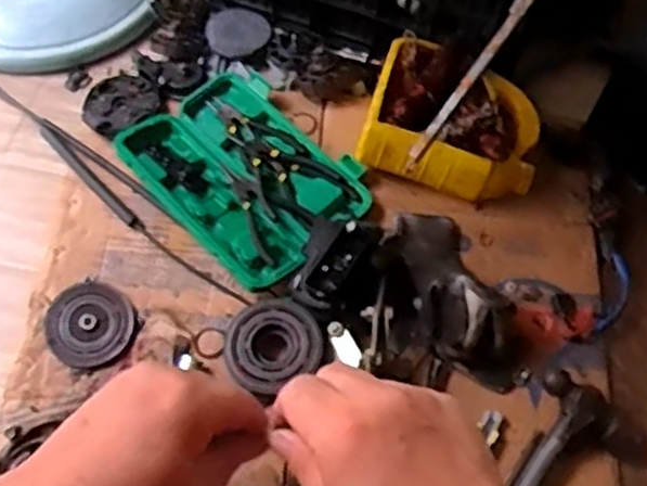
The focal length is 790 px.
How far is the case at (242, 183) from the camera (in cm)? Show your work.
Opposite edges: (141, 121), (295, 276)
True size: about 28.3 cm
Size in pixels = sqrt((295 - 141)^2 + (276 - 121)^2) = 218 px
Distance = focal length * true size / size in pixels = 790 * 28.3 / 218 = 102.6 cm
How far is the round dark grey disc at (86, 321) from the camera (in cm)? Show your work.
Opposite edges: (42, 324), (141, 324)
True size: about 11.7 cm
Size in pixels = 141 - 42 = 99 px
Distance = focal length * true size / size in pixels = 790 * 11.7 / 99 = 93.4 cm
